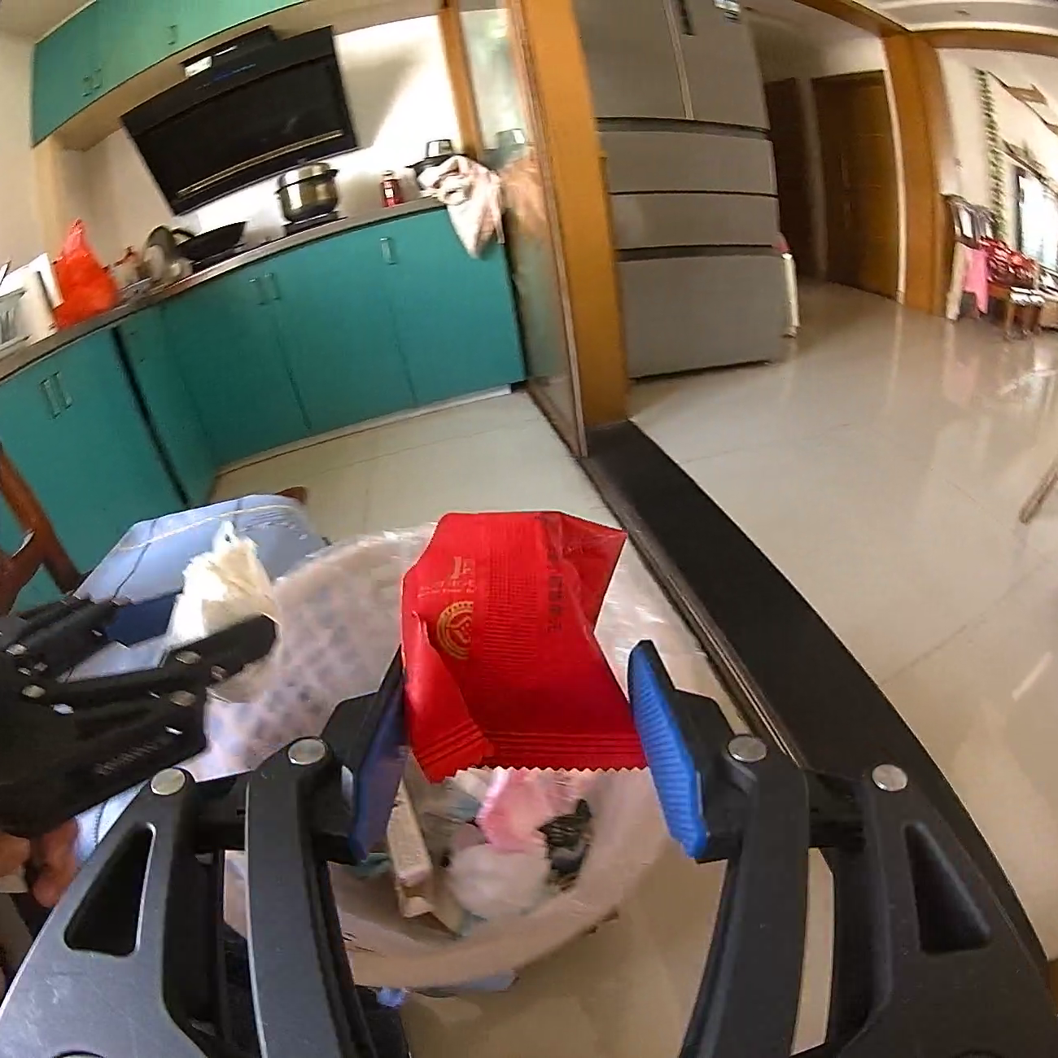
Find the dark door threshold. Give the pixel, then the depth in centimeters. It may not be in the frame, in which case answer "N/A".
column 741, row 553, 94 cm
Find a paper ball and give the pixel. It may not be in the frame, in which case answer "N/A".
column 220, row 585
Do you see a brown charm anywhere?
no
